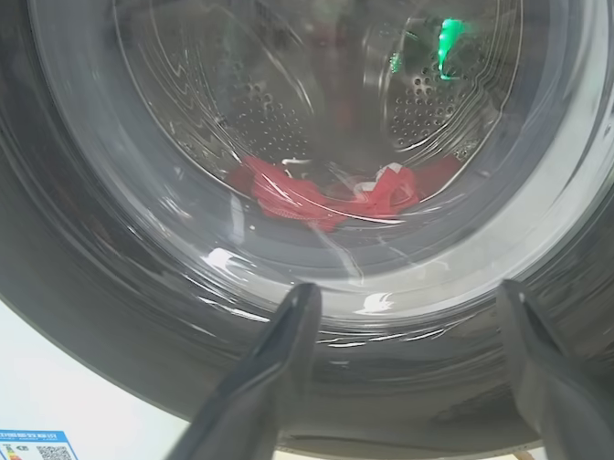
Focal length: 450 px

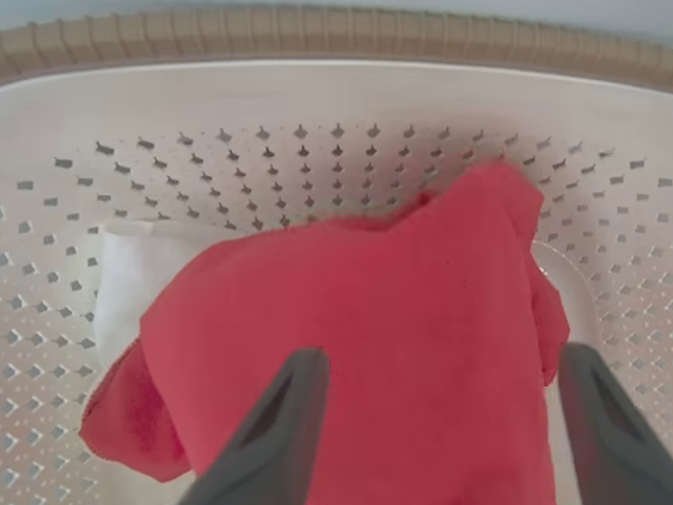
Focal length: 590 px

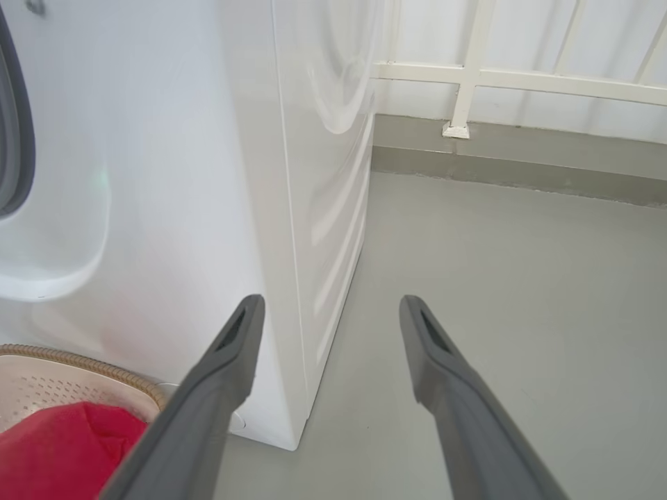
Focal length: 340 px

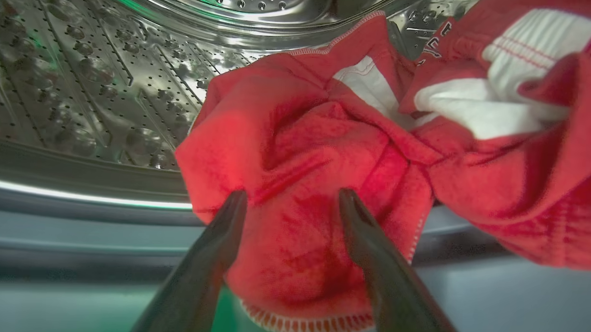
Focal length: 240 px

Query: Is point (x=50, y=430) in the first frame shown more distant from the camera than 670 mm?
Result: no
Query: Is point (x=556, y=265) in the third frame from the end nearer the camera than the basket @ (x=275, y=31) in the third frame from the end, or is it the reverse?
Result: basket @ (x=275, y=31) in the third frame from the end
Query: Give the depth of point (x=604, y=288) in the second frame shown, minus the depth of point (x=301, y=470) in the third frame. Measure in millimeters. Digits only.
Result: -177
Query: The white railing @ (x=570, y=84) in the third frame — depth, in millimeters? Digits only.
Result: 925
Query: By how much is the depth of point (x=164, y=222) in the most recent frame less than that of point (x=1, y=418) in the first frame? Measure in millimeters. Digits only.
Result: 323
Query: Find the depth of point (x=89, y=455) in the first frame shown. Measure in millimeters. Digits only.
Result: 469
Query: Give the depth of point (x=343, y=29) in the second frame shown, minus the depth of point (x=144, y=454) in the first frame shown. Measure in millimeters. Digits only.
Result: -285
